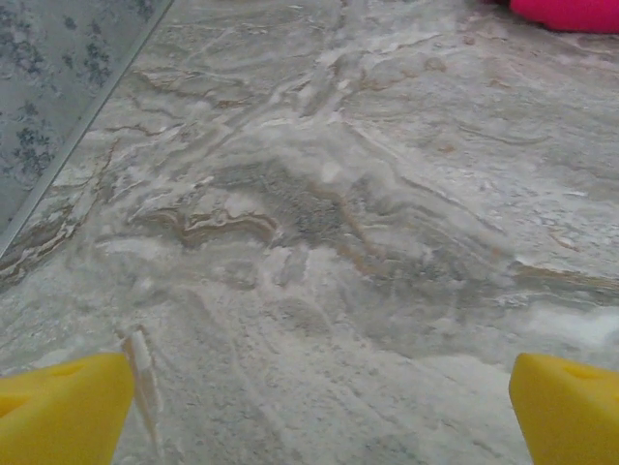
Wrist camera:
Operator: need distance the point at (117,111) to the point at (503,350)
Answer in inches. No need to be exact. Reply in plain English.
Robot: 11 inches
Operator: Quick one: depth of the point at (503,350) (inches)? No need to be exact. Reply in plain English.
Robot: 6 inches.
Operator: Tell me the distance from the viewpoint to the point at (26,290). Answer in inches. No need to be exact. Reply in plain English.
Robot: Around 8 inches.
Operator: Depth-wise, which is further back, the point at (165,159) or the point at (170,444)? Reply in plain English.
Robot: The farther one is the point at (165,159).
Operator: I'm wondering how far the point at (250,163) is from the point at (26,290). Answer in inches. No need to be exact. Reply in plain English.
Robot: approx 5 inches
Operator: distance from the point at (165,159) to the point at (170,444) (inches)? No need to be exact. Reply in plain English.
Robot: The distance is about 6 inches.
